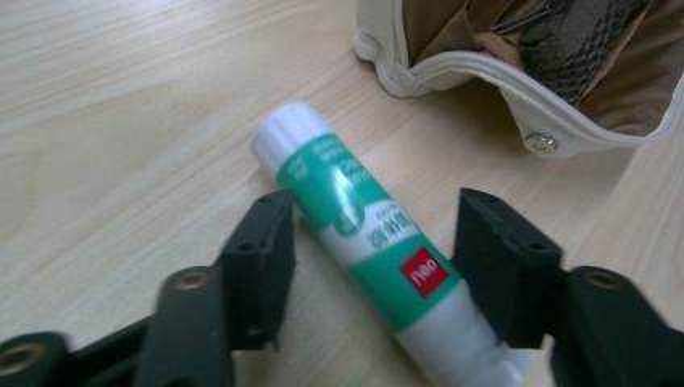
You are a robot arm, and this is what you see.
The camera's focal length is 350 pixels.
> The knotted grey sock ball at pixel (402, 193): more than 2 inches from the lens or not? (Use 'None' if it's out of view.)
None
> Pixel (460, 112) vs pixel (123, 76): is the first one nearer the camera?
No.
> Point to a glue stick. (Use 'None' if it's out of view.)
(371, 242)
